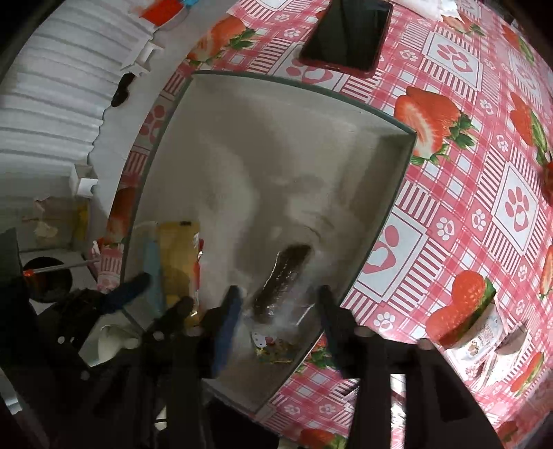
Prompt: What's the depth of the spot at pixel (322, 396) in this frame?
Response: Roughly 0.176 meters.

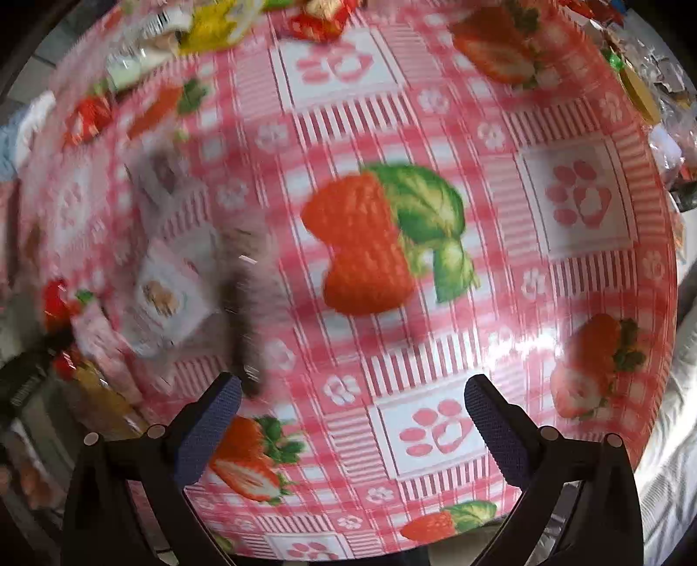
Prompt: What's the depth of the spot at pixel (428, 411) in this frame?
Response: Roughly 0.159 meters.

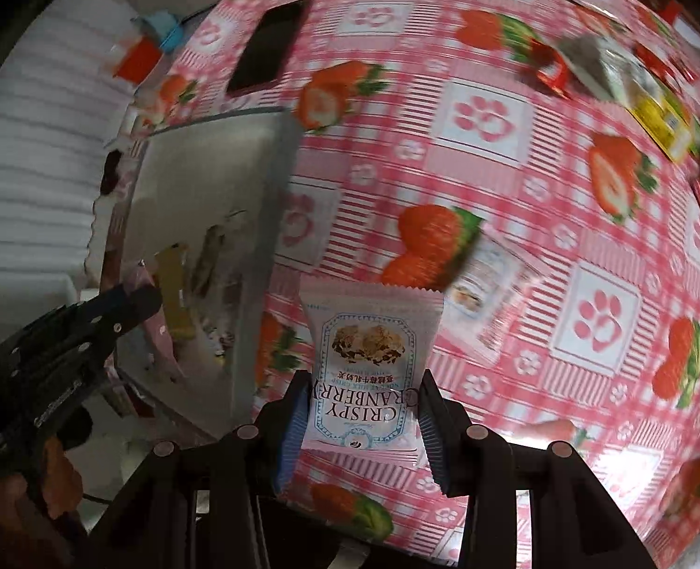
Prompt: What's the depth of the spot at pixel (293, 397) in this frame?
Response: Roughly 0.096 meters.

